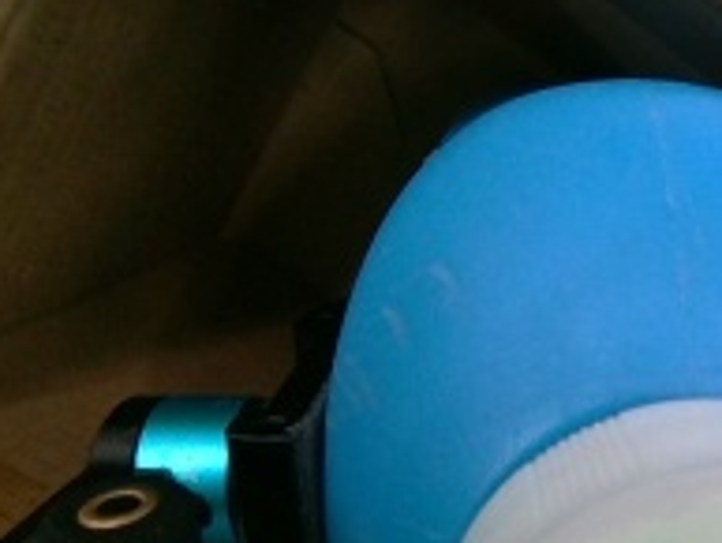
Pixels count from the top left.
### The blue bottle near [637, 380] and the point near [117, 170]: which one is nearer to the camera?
The blue bottle

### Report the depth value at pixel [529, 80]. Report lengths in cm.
21.9 cm

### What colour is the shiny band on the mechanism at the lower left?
Turquoise.

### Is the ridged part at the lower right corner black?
No, it's whitish.

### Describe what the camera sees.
A large, smooth, rounded object fills the right side, with a paler ridged part at the lower right that looks like a cap. At the lower left is part of a dark mechanism with a shiny metallic section and a ring-edged hole. The background is dim and brownish.

